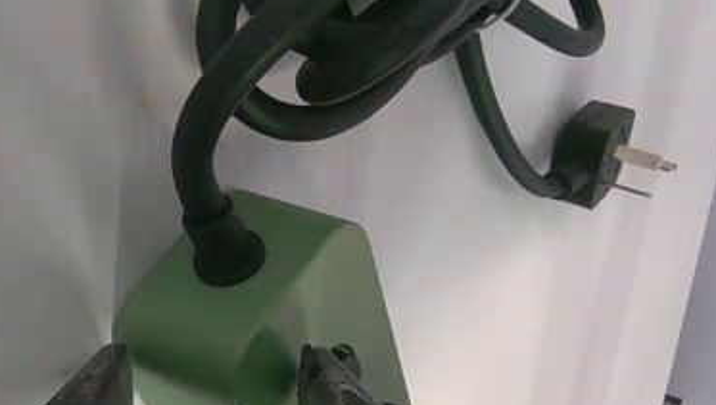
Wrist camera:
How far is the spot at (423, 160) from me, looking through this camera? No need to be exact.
The spot at (423, 160) sits about 24 centimetres away.
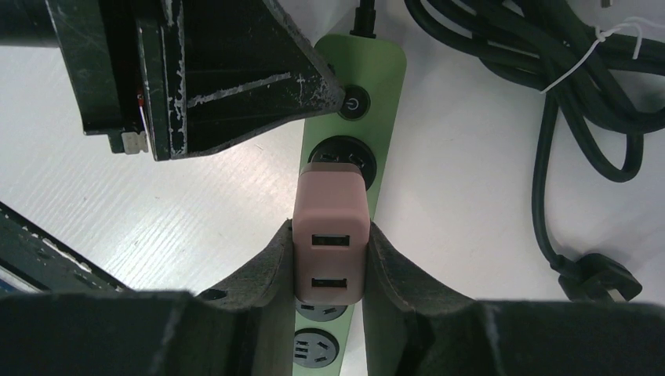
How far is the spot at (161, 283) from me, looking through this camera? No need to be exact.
The spot at (161, 283) sits about 26 centimetres away.
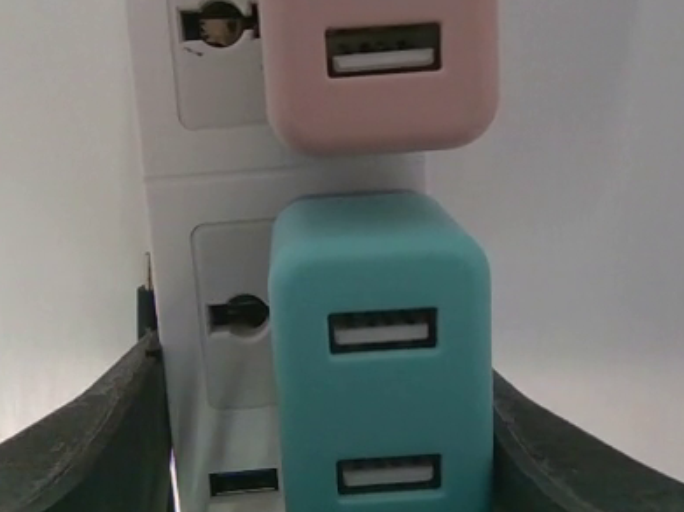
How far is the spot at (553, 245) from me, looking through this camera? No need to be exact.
The spot at (553, 245) sits about 17 centimetres away.
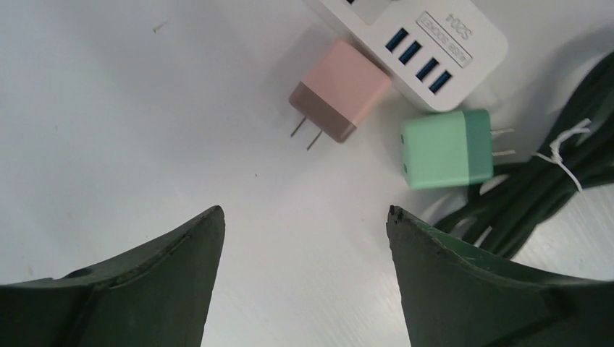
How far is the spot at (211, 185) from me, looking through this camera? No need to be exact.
The spot at (211, 185) sits about 22 centimetres away.
